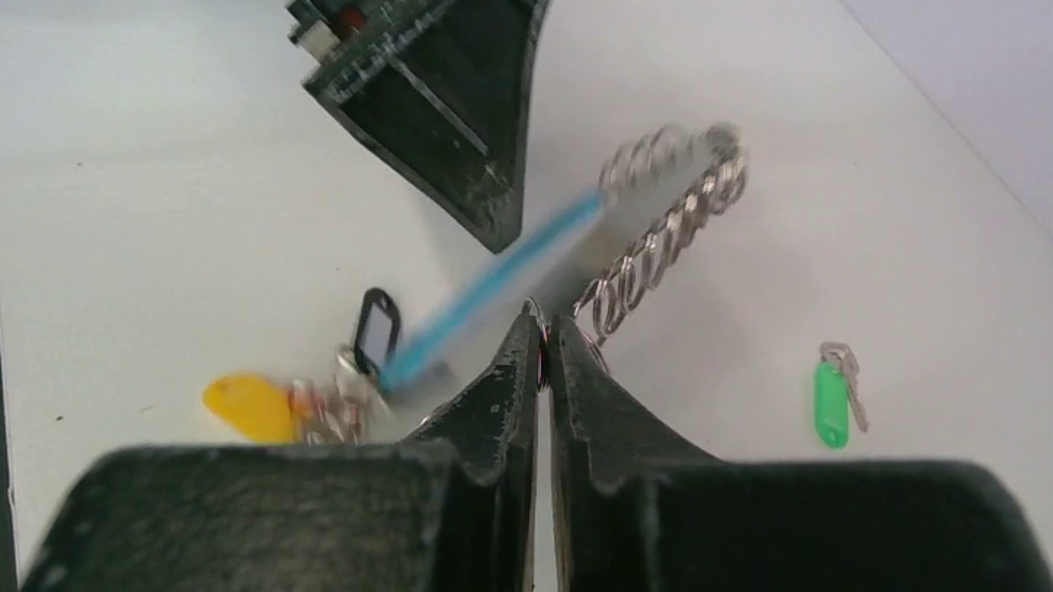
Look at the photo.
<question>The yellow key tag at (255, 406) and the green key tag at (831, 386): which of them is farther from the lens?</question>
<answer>The green key tag.</answer>
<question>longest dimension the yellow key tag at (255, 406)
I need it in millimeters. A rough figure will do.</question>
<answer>38 millimetres.</answer>
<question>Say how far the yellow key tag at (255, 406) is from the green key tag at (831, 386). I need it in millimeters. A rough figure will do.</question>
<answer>288 millimetres.</answer>
